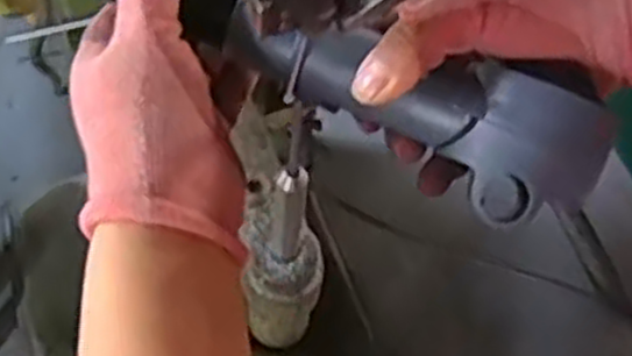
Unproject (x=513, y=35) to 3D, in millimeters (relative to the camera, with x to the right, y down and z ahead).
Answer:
(76, -55, 349)

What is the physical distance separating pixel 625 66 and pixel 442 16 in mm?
80

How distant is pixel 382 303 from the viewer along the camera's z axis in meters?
1.39

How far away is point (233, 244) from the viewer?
13.27 inches

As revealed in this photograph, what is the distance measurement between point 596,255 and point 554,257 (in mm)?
66

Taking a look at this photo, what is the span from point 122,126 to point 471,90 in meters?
0.14

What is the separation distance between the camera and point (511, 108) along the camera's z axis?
351mm

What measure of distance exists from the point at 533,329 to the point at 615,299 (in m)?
0.13

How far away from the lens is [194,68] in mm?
346

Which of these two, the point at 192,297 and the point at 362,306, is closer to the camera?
the point at 192,297

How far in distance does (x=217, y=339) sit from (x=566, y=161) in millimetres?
150

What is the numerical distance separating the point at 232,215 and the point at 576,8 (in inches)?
6.09

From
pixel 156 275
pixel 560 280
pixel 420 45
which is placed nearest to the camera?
pixel 156 275

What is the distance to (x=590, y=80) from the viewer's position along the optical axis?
1.213ft

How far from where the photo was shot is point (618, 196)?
1541mm

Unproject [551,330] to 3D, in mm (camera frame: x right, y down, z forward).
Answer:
(340, 221, 1332)

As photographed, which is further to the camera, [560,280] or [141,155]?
[560,280]

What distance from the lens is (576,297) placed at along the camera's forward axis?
4.250ft

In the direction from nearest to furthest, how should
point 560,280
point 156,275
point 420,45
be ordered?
point 156,275, point 420,45, point 560,280

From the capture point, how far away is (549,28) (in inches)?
13.69

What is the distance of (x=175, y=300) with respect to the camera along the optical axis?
0.31 m

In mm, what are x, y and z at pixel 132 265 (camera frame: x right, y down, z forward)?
(-62, 30, 309)
